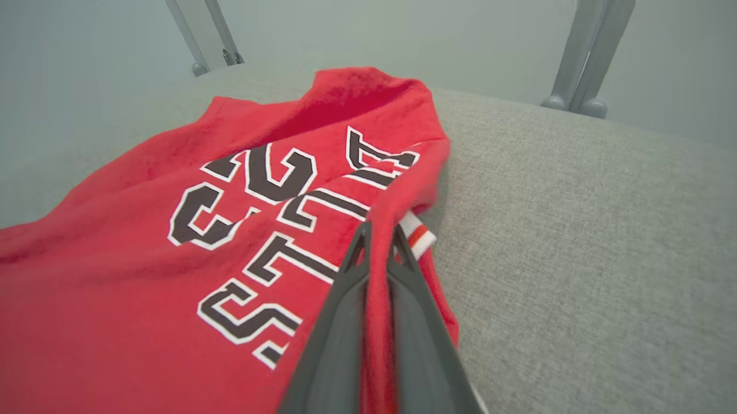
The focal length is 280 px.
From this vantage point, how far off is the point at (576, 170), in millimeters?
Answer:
183 millimeters.
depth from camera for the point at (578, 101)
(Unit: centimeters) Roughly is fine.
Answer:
50 centimeters.
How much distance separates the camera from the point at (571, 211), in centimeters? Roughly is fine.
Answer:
16 centimeters.
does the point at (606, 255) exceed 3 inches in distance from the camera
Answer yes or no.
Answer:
Yes.
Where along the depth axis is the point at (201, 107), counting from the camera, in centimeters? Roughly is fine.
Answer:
34 centimeters.
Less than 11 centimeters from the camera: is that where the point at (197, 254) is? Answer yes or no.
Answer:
No.
